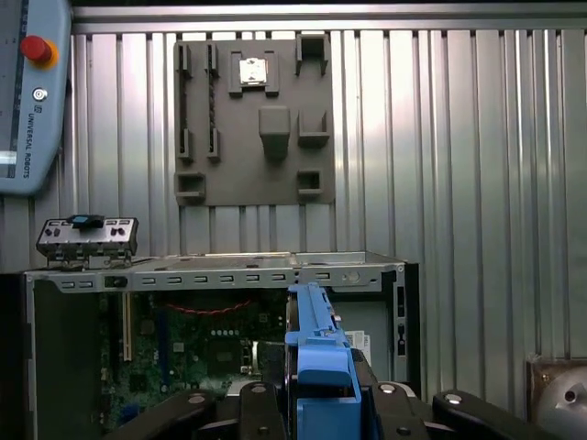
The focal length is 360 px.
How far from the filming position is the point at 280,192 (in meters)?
0.477

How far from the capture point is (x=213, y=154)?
0.450 m

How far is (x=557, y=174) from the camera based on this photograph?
1.625ft

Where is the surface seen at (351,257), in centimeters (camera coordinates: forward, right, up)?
(47.2, 7.6, -4.2)

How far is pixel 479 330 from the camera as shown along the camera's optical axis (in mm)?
489

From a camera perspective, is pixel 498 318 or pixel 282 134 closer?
pixel 282 134

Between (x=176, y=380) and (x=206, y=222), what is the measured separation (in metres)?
0.207

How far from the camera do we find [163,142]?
0.482m

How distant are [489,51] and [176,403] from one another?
573 millimetres

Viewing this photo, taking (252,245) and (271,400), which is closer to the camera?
(271,400)

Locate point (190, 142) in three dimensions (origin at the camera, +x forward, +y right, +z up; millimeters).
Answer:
(460, -131, 105)

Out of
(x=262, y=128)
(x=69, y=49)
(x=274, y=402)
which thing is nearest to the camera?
(x=274, y=402)

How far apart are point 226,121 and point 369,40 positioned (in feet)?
0.732

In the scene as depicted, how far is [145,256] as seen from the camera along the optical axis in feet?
1.575

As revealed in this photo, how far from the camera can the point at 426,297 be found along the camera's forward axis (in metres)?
0.487

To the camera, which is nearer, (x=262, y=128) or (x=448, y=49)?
(x=262, y=128)

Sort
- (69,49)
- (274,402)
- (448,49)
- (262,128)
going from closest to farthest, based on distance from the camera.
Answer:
(274,402)
(262,128)
(69,49)
(448,49)

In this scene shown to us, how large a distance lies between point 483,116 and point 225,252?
39.6 cm

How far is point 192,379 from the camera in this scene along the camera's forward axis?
46.1 centimetres

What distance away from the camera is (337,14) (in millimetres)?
488

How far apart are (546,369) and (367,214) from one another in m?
0.320

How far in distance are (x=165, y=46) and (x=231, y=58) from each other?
9.6 cm

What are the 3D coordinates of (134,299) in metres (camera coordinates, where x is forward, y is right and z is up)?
(0.454, -0.201, -0.094)
